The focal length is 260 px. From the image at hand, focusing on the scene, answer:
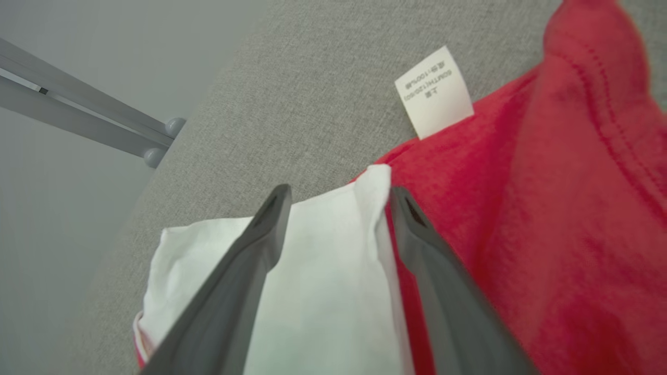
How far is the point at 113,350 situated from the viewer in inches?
6.31

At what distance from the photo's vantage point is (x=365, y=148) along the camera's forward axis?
0.433ft

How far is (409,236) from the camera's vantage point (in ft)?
0.267

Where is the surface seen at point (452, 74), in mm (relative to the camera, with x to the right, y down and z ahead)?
(51, -45, 108)

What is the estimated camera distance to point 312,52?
17.7 cm

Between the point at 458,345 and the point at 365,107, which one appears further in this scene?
the point at 365,107

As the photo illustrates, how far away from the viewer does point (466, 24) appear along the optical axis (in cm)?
13.4

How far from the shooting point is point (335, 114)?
0.148 metres

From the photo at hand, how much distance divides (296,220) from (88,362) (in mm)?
196

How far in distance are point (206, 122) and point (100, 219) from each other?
0.424 metres

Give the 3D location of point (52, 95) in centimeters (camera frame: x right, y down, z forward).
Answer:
(-39.8, -11.9, 34.1)

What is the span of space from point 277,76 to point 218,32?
393 millimetres

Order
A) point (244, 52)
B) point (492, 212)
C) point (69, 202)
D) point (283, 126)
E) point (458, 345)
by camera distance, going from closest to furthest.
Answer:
point (458, 345) < point (492, 212) < point (283, 126) < point (244, 52) < point (69, 202)

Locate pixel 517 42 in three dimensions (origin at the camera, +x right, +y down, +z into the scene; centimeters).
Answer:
(8.9, -6.6, 12.0)

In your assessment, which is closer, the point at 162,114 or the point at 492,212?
the point at 492,212

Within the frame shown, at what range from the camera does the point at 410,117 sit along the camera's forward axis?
0.115m

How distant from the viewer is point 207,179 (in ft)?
0.580

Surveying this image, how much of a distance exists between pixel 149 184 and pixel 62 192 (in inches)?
13.01

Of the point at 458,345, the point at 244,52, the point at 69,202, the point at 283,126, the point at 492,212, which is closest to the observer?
the point at 458,345

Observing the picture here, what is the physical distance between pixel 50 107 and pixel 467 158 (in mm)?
529

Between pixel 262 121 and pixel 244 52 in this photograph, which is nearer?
pixel 262 121

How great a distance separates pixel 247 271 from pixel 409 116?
9.2cm

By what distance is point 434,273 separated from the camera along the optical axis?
0.068 meters
